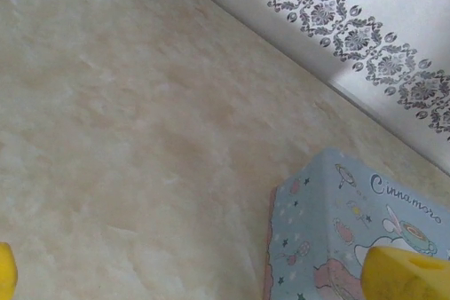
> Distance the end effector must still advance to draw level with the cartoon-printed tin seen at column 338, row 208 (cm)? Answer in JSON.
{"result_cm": 13.9}
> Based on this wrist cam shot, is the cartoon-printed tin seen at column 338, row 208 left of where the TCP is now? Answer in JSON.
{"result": false}
